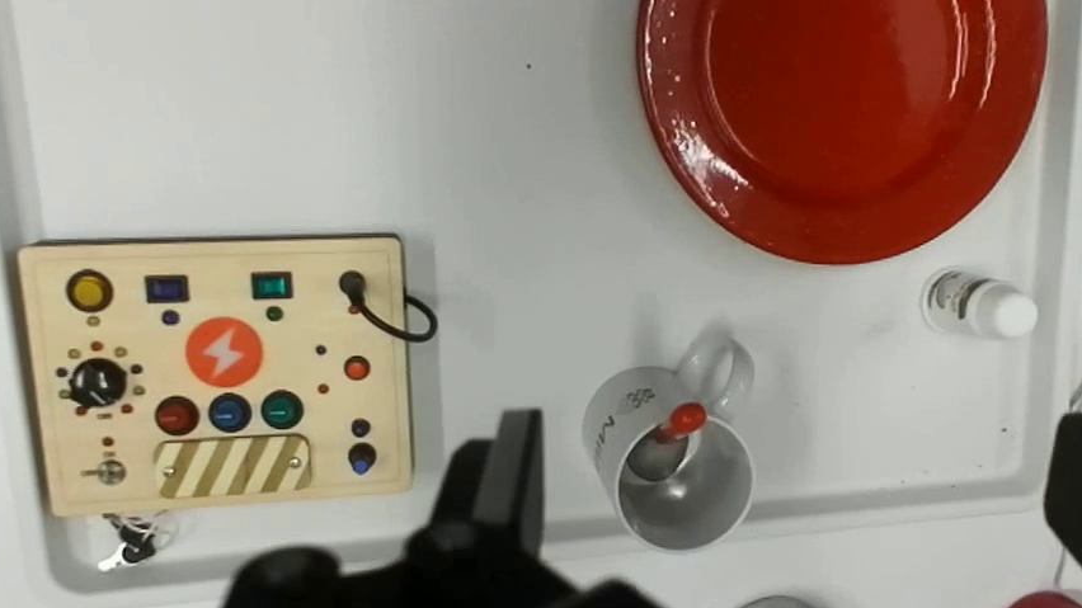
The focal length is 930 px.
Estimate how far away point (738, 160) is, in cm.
55.9
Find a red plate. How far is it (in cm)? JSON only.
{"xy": [838, 45], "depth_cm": 56.0}
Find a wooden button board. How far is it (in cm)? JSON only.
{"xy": [216, 373], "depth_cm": 50.6}
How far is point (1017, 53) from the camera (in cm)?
57.3
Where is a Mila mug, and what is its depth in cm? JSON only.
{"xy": [620, 423], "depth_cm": 52.2}
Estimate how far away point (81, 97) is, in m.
0.496
